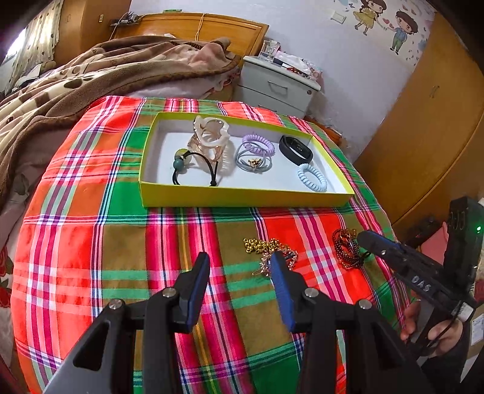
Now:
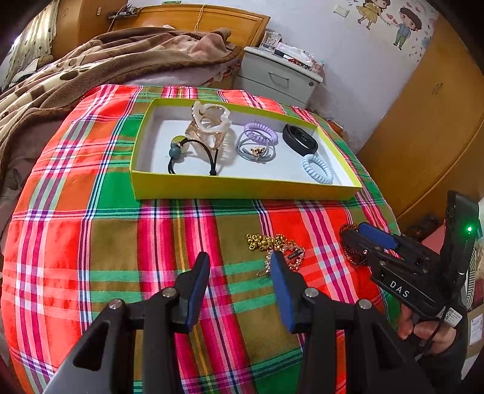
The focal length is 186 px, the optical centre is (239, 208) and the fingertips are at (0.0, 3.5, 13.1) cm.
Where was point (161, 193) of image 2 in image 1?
[166, 202]
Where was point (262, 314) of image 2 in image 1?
[257, 310]
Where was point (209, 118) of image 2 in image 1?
[210, 130]
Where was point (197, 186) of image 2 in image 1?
[198, 196]
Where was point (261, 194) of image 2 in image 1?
[258, 202]
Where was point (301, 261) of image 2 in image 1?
[294, 263]
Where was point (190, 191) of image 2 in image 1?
[193, 200]
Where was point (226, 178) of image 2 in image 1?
[225, 189]
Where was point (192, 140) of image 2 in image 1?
[194, 153]
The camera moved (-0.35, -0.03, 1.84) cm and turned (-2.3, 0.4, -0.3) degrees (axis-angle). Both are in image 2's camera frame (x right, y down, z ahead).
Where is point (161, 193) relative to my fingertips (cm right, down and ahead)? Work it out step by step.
Match in image 1: (166, 202)
Lens distortion: small
Corrected for the turn = (166, 202) rotated by (2.3, -0.4, 0.3) degrees = (164, 194)
Shift in x = 164 - 161 = 3 px, too small to triangulate
Depth ~ 14.8 cm
Right of the camera ~ -6.6 cm
Down from the camera ~ -1.3 cm
From the fingertips = (right, down, depth) - fingertips = (-6.6, -1.3, 14.8) - (0.0, 3.5, 13.1) = (-6.6, -4.8, 1.7) cm
If I closed now, would that point be between the fingertips? no
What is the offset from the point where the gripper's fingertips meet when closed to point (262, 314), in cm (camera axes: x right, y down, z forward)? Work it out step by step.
Match in image 1: (257, 310)
Lens distortion: too large to triangulate
Depth ~ 12.6 cm
Right of the camera ~ 1.8 cm
Down from the camera ~ 8.2 cm
From the fingertips = (right, down, depth) - fingertips = (1.8, 8.2, 12.6) - (0.0, 3.5, 13.1) = (1.8, 4.7, -0.5) cm
If I closed now, would that point be between the fingertips? no
